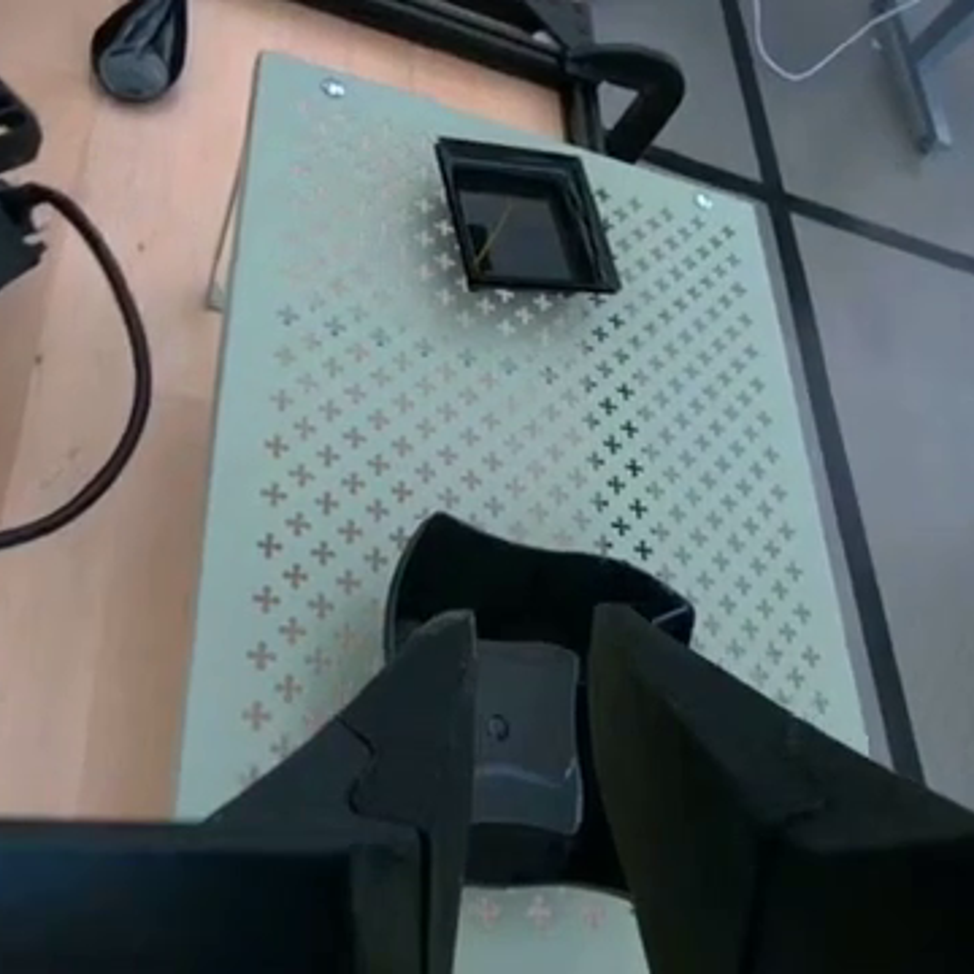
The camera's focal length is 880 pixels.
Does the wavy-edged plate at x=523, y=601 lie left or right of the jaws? Right.
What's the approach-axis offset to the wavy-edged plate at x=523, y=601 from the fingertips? 128 mm.
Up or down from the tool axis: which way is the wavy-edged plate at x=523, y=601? Down.
